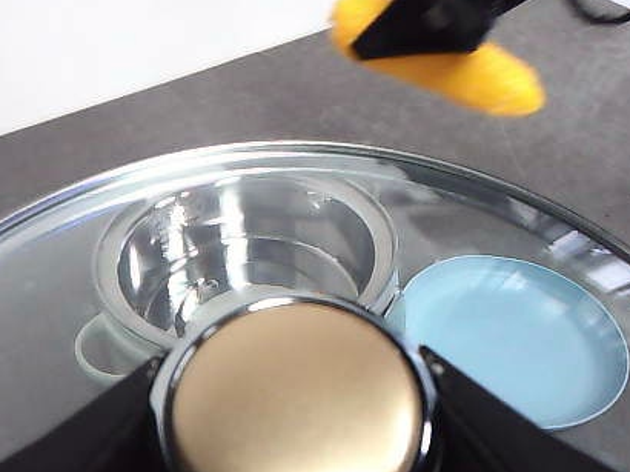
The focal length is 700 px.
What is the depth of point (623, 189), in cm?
77.2
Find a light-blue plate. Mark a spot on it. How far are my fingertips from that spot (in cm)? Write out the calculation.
Where the fingertips would meet: pixel (294, 370), depth ~ 13.3 cm
Light-blue plate: pixel (513, 337), depth ~ 62.1 cm
Forward = object depth - fingertip depth = 62.1 - 13.3 = 48.8 cm
Right of the fingertips ~ 19.5 cm
Down from the fingertips ~ 6.9 cm
Total distance = sqrt(forward**2 + right**2 + down**2) = sqrt(48.8**2 + 19.5**2 + 6.9**2) = 53.0 cm
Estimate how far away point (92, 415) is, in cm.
10.2
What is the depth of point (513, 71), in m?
0.431
